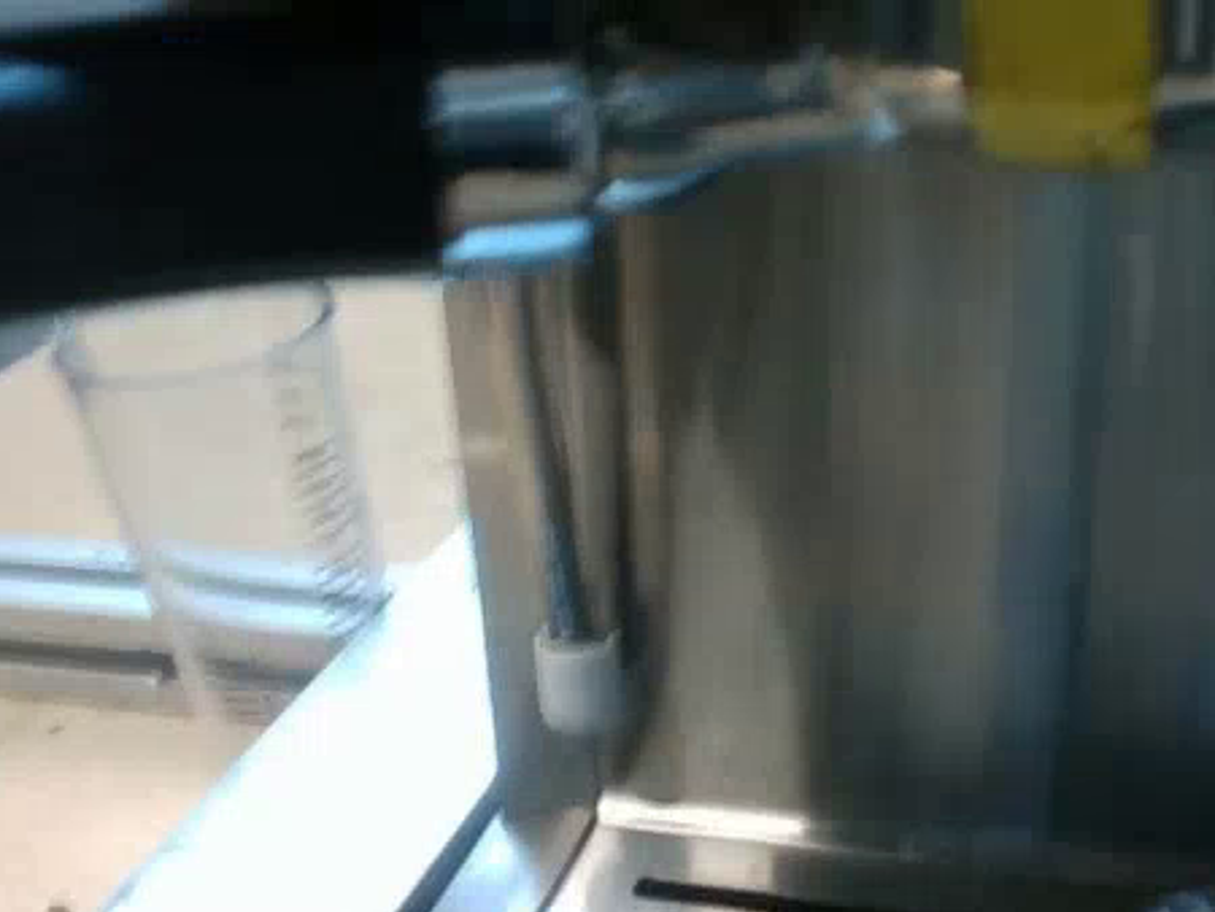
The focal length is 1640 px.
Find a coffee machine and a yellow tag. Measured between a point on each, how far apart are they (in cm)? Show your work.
Coffee machine: pixel (1040, 635), depth ≈ 23.8 cm
Yellow tag: pixel (1059, 68), depth ≈ 14.3 cm
Offset in the image plane ≈ 4.8 cm
Depth offset = 23.8 - 14.3 = 9.5 cm
Distance = sqrt(offset in the image plane^2 + depth offset^2) = sqrt(4.8^2 + 9.5^2) = 10.6 cm
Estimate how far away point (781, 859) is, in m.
0.262
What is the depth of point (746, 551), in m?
0.242
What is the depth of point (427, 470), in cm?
52.0
